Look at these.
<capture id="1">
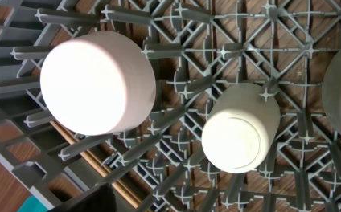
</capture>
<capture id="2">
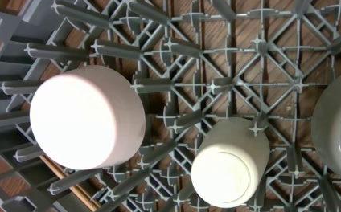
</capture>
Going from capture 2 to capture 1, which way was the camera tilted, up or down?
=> Down
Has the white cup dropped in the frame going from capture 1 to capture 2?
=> Yes
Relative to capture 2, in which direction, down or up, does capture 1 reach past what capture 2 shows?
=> Down
